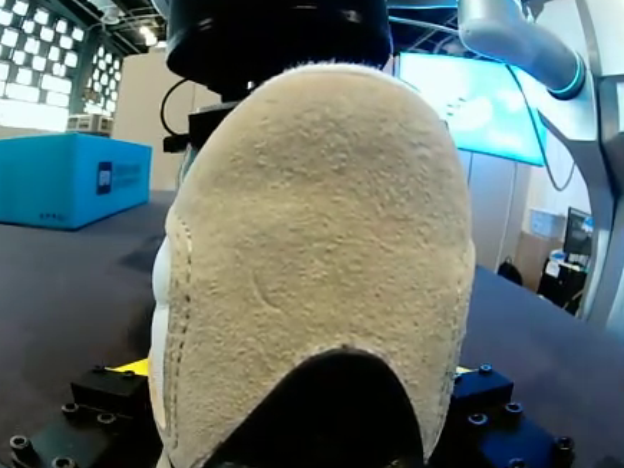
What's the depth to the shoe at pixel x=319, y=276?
1.9 inches
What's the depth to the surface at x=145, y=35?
176.2 inches
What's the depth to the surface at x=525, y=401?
5.1 inches
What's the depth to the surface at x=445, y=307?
2.0 inches
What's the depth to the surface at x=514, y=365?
6.7 inches
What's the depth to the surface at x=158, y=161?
89.7 inches
